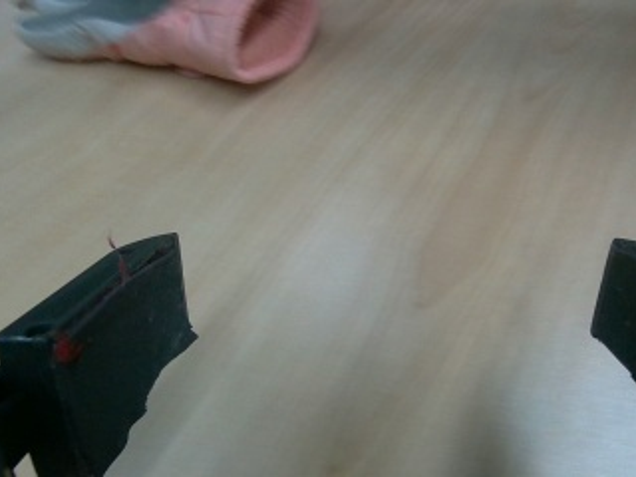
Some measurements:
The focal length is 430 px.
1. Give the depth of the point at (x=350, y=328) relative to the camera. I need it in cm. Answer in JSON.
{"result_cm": 14.6}
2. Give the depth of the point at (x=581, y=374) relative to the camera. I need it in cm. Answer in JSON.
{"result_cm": 12.4}
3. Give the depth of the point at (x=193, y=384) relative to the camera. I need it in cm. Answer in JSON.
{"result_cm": 14.4}
